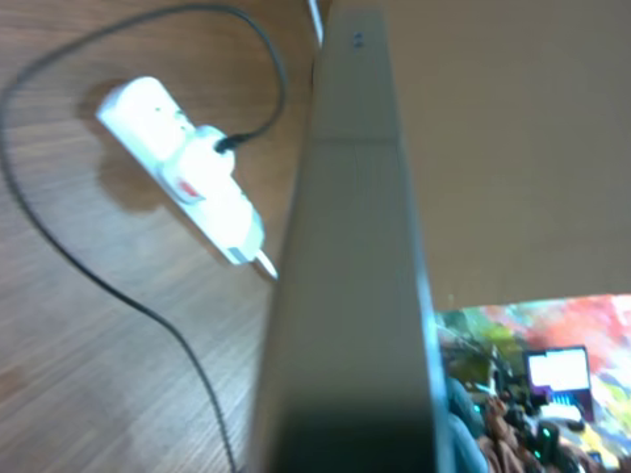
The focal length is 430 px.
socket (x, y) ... (183,166)
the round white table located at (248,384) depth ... Round white table not found.
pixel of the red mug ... No red mug in view.
